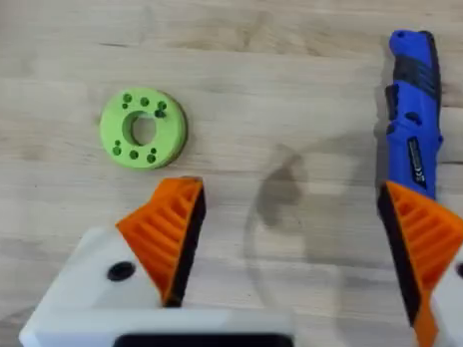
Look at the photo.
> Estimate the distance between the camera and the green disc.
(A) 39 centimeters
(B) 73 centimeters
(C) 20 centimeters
(A) 39 centimeters
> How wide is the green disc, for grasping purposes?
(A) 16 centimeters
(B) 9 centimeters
(B) 9 centimeters
